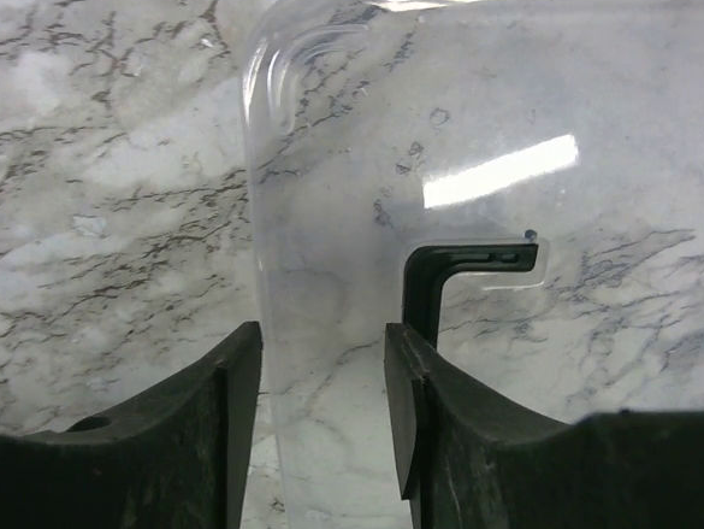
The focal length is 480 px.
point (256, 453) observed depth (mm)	205
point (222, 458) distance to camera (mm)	98
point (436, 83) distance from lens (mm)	144
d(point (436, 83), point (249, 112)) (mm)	57
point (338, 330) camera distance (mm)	179
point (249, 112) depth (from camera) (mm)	145
